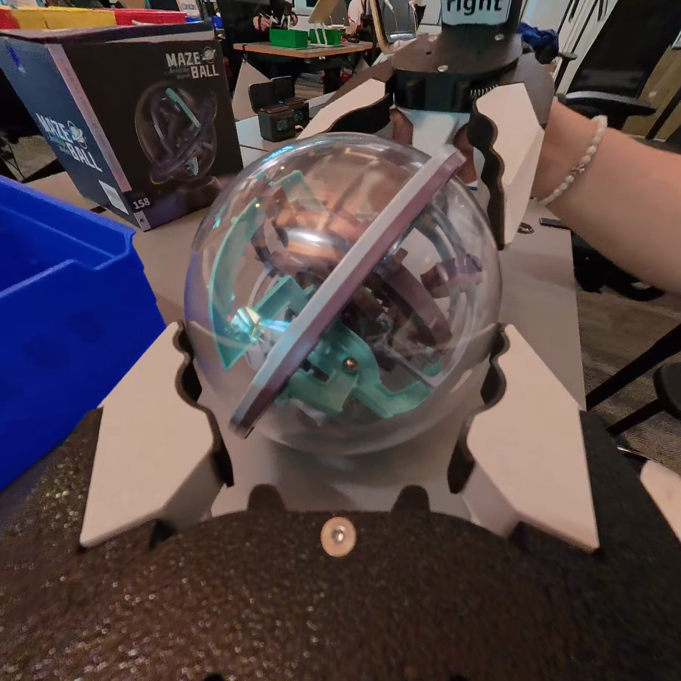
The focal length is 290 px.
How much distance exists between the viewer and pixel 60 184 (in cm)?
43.9

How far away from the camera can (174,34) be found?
0.293 metres

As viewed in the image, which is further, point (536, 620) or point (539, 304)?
point (539, 304)

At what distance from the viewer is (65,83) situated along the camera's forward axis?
0.251 m

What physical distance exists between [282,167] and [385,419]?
10.3 centimetres

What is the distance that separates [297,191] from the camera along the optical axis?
10.4 centimetres

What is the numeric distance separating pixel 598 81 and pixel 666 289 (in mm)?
2888

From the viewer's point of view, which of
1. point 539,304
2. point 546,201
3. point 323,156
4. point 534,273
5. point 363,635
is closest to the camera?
point 363,635

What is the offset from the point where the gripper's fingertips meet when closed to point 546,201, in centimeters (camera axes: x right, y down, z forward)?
(17.4, -10.3, 9.0)

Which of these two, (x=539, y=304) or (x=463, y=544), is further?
(x=539, y=304)

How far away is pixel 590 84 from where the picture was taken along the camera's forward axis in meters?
2.004

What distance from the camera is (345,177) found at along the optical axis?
10.4cm

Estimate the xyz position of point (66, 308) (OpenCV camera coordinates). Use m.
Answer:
(-0.145, -0.017, 0.151)

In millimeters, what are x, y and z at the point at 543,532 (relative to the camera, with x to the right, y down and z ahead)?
(39, 37, 54)

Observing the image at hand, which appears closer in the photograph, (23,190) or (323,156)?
(323,156)

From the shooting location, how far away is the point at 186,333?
0.115 m

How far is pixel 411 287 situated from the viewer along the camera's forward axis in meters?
0.096

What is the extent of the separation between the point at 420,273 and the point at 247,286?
6.0 centimetres

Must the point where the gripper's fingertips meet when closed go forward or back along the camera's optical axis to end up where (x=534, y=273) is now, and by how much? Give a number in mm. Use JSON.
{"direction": "forward", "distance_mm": 174}

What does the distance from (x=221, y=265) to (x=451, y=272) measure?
8.3 cm

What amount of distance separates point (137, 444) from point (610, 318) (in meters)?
1.913

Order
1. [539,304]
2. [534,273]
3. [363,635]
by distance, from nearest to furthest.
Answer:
1. [363,635]
2. [539,304]
3. [534,273]

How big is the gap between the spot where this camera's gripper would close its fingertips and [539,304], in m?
0.245

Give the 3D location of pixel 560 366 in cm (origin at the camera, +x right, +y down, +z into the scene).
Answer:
(18.4, 2.1, 23.8)

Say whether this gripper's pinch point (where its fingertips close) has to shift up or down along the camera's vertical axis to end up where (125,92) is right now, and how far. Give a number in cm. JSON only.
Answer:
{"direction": "up", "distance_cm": 23.1}

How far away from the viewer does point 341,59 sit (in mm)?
2955

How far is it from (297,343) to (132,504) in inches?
1.95
